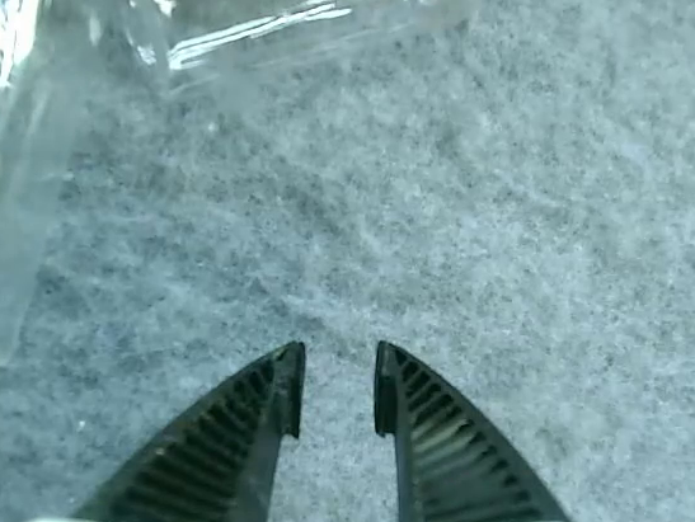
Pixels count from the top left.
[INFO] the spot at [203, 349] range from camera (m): 0.133
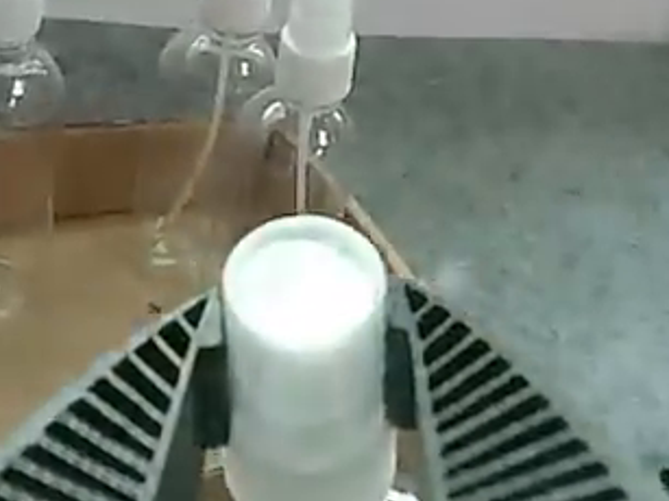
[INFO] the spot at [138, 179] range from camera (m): 0.379
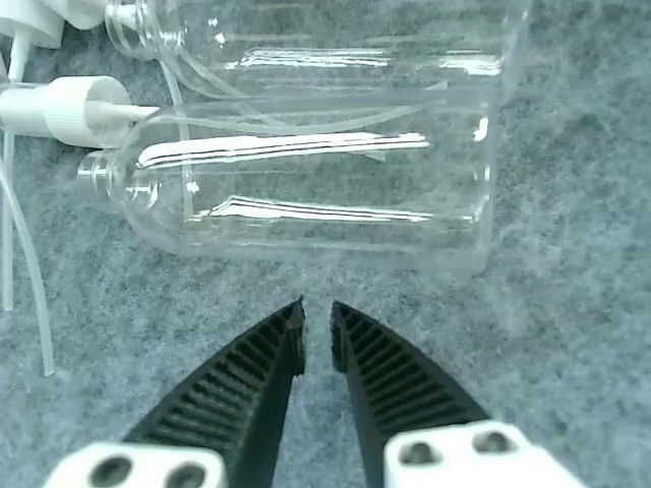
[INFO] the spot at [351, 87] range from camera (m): 0.134
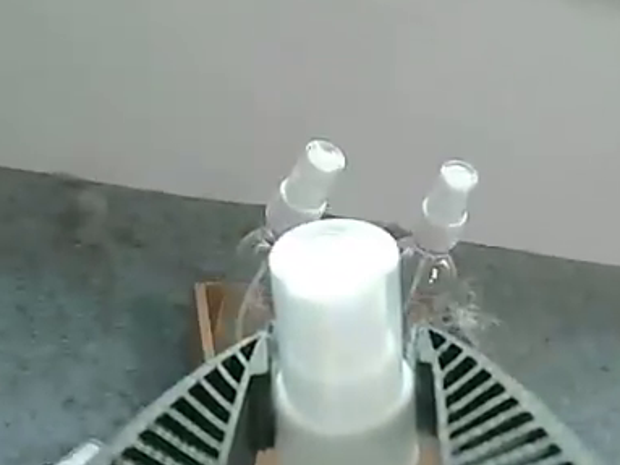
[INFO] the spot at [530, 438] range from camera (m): 0.099
